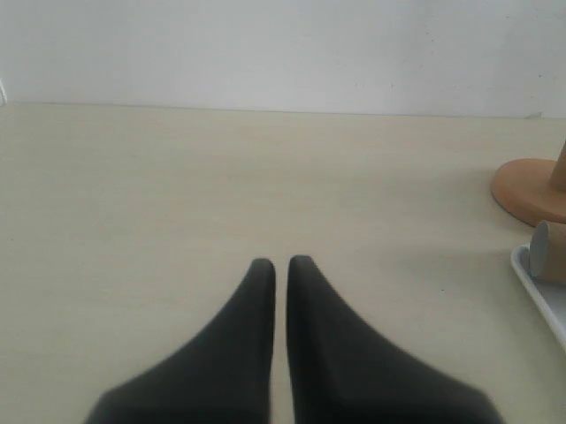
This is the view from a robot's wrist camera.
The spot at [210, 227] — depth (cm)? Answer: From where the picture was taken, the spot at [210, 227] is about 42.9 centimetres away.
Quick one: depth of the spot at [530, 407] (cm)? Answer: From the lens, the spot at [530, 407] is about 27.7 centimetres away.
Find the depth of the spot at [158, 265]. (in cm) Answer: Looking through the camera, the spot at [158, 265] is about 38.3 centimetres away.
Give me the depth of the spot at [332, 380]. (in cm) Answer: From where the picture was taken, the spot at [332, 380] is about 6.0 centimetres away.
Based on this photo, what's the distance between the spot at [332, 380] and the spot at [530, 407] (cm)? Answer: Straight-line distance, the spot at [332, 380] to the spot at [530, 407]: 28.7 centimetres.
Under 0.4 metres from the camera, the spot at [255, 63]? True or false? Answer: False
